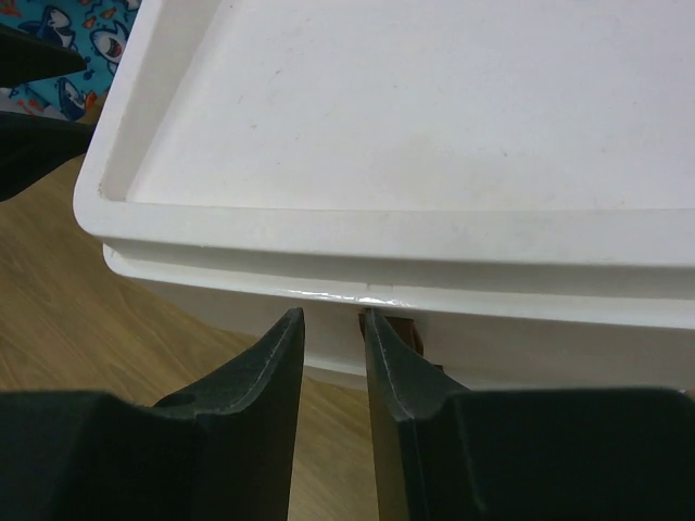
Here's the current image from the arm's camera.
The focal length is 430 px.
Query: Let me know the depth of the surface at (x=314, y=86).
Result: Its depth is about 18.0 centimetres.
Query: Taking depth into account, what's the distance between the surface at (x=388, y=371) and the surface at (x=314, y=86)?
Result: It comes to 13.5 centimetres.
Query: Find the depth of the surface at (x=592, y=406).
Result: Depth: 3.4 centimetres.
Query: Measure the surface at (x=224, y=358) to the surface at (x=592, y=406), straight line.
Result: Around 41.3 centimetres, point to point.
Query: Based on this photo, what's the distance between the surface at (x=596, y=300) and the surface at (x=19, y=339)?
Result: roughly 61.4 centimetres
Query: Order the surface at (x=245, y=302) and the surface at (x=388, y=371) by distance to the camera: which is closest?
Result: The surface at (x=388, y=371), I think.
